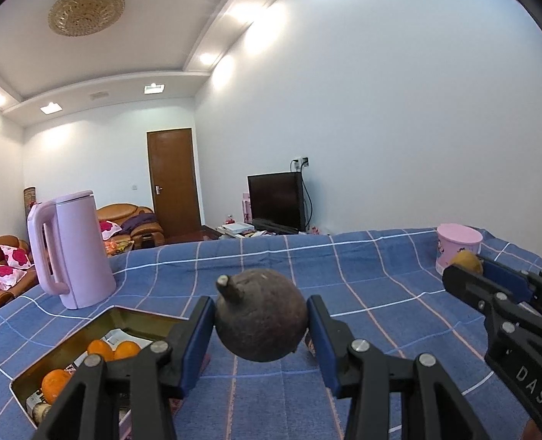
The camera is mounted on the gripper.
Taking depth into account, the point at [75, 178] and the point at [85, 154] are 18.2 inches apart.
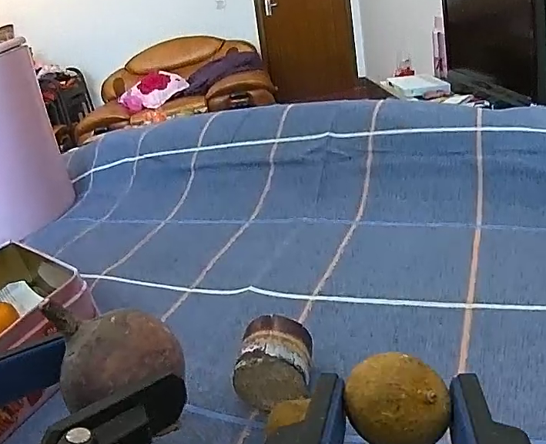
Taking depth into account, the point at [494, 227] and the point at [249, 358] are 7.9 inches apart.
